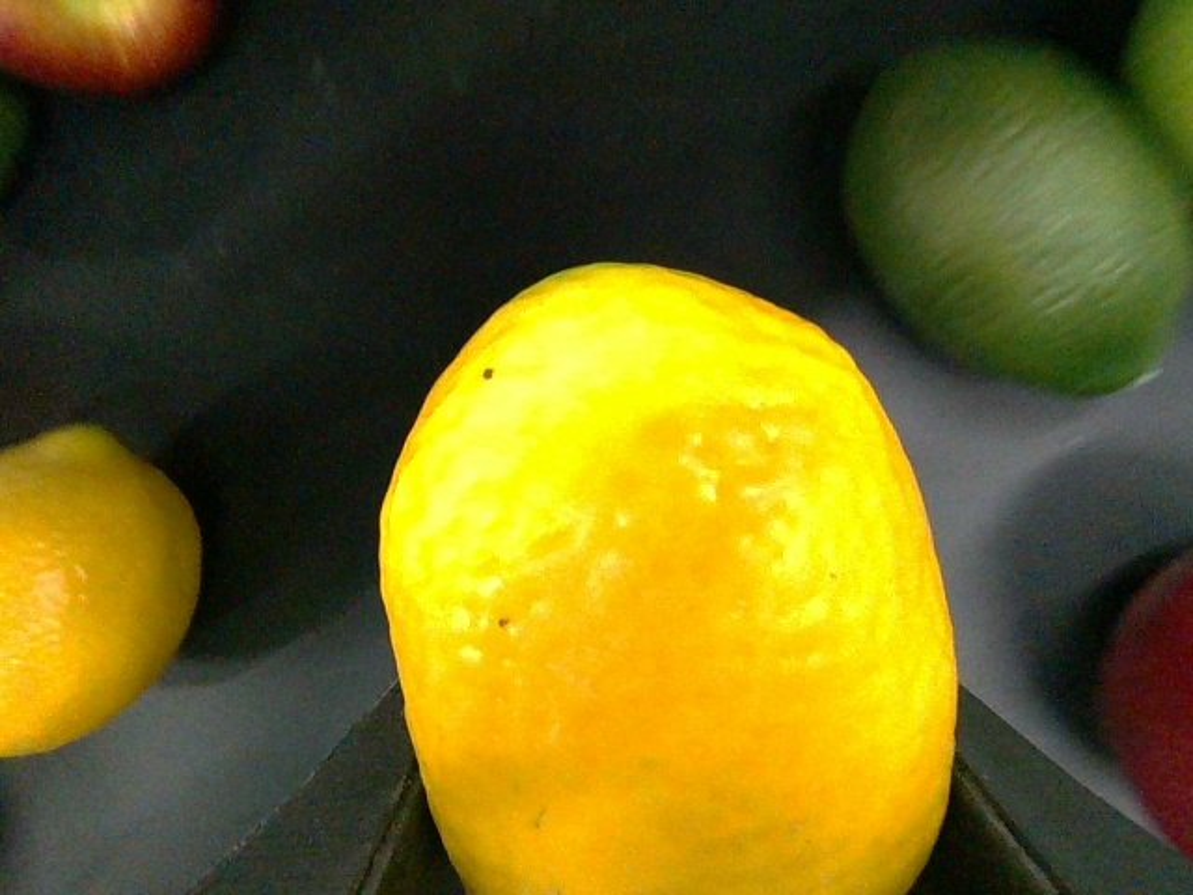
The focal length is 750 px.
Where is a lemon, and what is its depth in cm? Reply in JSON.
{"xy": [673, 578], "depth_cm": 5.9}
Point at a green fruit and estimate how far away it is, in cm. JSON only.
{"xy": [1016, 213], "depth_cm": 15.1}
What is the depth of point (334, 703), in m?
0.220
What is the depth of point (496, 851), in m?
0.062
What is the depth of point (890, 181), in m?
0.166
